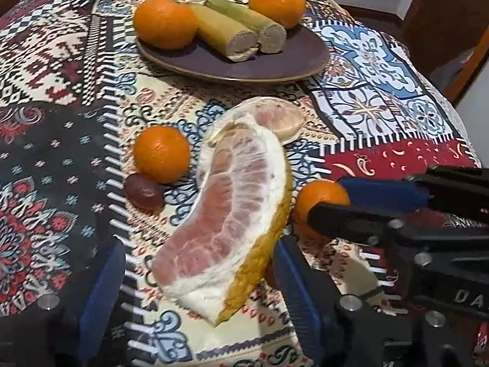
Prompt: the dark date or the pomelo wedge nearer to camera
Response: Between the dark date and the pomelo wedge, the one closer to the camera is the pomelo wedge.

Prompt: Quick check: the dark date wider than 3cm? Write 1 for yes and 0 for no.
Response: 0

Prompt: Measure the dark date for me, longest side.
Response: The longest visible dimension of the dark date is 2.8cm.

